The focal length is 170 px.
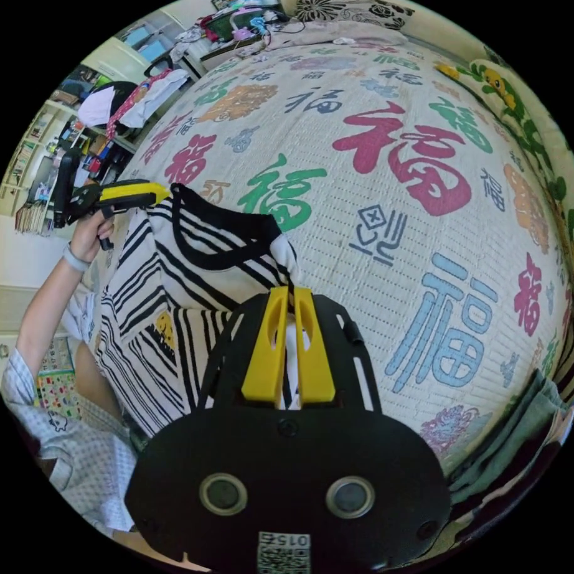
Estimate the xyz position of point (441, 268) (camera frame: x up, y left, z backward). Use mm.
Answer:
(19, -148, -128)

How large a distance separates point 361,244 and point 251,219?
111mm

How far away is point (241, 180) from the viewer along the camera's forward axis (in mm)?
191

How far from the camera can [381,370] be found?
13.8cm

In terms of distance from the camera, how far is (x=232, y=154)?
0.202 meters

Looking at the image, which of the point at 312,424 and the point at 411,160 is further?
the point at 411,160

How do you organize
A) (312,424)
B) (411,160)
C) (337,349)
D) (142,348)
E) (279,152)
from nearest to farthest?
(312,424)
(337,349)
(411,160)
(279,152)
(142,348)

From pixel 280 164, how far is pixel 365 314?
18.8 cm

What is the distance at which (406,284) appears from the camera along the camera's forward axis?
0.137 meters

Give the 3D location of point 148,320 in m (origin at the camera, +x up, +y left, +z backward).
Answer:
(-0.051, 0.219, -0.223)

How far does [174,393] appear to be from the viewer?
0.204m

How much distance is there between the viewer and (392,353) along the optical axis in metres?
0.136

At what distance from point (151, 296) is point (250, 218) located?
0.195 metres

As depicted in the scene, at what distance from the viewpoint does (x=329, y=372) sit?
0.064 m

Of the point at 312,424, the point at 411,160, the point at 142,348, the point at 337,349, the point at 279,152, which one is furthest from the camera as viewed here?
the point at 142,348

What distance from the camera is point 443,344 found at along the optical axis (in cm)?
12.2

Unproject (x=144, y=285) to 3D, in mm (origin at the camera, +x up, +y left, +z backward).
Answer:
(5, 230, -229)

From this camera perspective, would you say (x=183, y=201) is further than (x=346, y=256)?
Yes

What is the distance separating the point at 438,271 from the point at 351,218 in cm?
10.0

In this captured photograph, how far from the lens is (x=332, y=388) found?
5.8cm

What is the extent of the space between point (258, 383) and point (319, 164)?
0.206 m

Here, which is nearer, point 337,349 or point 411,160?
point 337,349

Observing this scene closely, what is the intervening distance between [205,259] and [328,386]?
18.3cm
